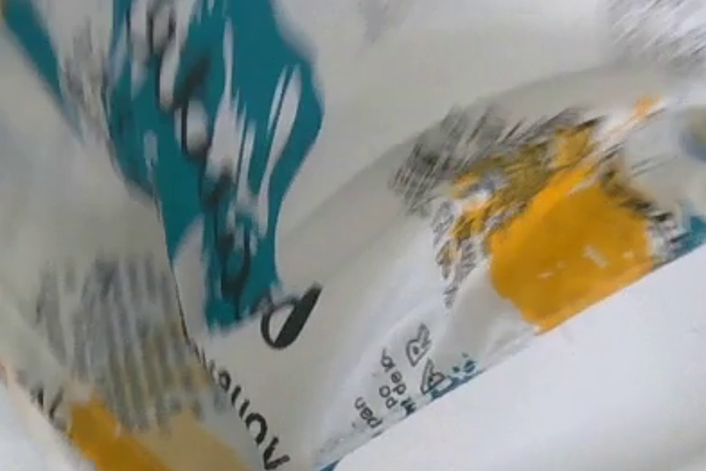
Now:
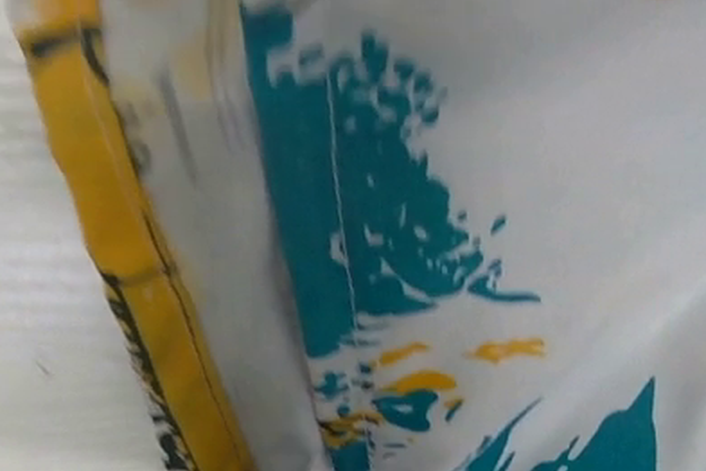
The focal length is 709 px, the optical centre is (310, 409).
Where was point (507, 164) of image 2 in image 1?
out of view
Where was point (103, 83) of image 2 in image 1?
out of view
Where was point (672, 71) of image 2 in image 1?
out of view
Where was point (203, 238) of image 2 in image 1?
out of view
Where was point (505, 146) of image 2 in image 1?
out of view
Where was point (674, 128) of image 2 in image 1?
out of view
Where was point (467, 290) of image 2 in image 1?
out of view
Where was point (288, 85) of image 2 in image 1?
out of view
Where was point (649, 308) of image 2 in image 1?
out of view
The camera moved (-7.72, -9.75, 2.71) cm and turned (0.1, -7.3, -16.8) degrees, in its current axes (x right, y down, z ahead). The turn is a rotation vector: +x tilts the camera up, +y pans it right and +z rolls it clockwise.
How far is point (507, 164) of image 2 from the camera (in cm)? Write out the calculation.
Match in image 1: out of view, so can't triangulate
Depth by eye ≈ 11.5 cm
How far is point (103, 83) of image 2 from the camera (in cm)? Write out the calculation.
Match in image 1: out of view, so can't triangulate
Depth by eye ≈ 10.1 cm
